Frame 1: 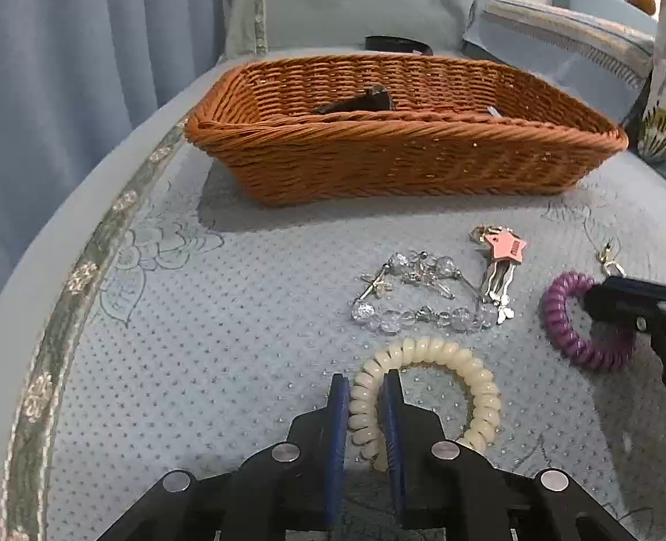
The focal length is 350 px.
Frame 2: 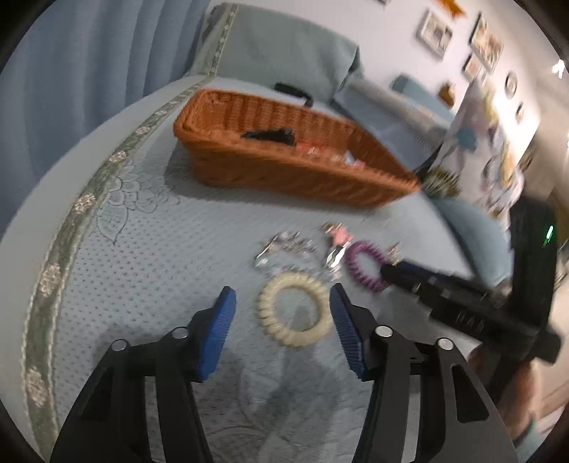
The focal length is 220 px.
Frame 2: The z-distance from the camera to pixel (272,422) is 3.6 inches.
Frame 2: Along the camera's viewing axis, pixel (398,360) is 2.3 inches out.
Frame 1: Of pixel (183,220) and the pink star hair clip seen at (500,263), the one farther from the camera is pixel (183,220).
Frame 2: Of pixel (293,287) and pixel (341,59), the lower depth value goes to pixel (293,287).
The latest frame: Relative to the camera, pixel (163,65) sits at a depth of 20.0 inches.
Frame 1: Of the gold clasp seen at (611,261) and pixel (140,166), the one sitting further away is pixel (140,166).
